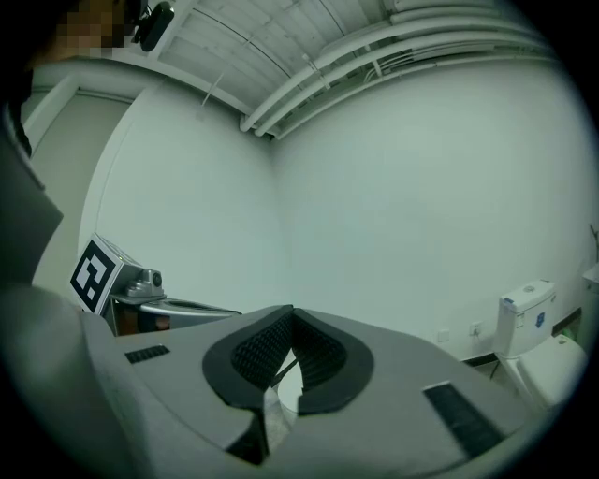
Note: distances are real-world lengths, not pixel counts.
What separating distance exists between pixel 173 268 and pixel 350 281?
3.647 feet

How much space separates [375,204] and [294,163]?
0.876 m

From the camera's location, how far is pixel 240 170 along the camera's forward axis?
3.544ft

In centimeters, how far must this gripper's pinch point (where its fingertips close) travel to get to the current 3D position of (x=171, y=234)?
86.4

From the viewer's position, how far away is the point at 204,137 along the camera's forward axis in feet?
2.742

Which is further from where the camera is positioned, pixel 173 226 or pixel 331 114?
pixel 331 114

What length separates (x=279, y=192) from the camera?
140.7 cm

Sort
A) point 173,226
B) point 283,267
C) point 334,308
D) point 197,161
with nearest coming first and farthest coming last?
point 173,226, point 197,161, point 334,308, point 283,267

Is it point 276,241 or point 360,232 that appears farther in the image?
point 276,241

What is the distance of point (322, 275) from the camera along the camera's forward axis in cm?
110.9

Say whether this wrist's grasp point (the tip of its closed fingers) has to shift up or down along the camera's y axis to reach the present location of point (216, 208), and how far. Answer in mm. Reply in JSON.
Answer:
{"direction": "up", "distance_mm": 267}

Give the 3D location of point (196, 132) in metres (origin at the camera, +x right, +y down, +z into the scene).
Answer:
(-0.798, -0.826, 0.779)

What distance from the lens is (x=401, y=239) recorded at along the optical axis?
0.764 meters

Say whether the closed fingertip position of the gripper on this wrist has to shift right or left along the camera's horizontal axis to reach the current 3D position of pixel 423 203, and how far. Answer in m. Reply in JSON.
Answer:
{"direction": "right", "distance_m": 0.755}

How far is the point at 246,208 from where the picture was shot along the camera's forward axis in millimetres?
1075

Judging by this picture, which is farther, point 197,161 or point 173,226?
point 197,161

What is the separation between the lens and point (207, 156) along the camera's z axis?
0.848 m

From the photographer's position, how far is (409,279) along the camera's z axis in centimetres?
72.4

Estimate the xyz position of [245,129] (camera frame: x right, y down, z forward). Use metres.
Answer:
(-0.516, -1.049, 1.093)

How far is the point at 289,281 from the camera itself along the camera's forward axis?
1.298m

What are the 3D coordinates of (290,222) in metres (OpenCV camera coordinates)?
(-0.087, -0.163, 1.312)

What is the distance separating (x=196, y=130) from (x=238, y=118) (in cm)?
57.8

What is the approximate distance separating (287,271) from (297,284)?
0.494 ft

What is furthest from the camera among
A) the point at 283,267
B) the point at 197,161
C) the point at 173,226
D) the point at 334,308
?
the point at 283,267

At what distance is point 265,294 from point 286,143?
59.47 inches

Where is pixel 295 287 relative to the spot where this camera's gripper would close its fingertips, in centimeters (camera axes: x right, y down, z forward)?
(-3.6, 39.8, 116.9)

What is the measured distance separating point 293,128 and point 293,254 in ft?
4.179
